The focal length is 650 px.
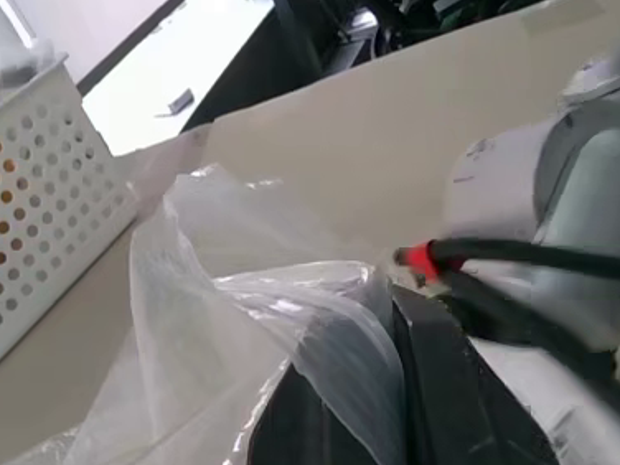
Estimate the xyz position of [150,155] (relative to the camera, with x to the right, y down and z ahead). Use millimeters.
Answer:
(-165, -79, 689)

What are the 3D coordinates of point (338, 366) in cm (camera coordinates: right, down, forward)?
(0.3, 1.5, 7.2)

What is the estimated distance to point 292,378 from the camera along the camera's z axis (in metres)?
0.071

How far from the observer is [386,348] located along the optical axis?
77 millimetres

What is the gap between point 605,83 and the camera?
0.687ft

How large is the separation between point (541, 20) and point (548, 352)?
46.1cm

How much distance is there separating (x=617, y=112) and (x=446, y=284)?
79 mm

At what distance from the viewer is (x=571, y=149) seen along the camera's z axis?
191 mm

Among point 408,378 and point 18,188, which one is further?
point 18,188

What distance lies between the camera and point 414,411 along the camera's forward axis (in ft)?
0.219

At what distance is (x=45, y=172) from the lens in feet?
1.649

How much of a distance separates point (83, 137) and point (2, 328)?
0.163 meters

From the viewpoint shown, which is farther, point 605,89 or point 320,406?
point 605,89

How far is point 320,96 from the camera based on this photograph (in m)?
0.625

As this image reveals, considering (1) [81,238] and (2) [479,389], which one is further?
(1) [81,238]

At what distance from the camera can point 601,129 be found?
0.201 m

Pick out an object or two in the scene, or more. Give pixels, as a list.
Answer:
- crinkled film (205, 309)

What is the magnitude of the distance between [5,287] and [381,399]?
18.35 inches
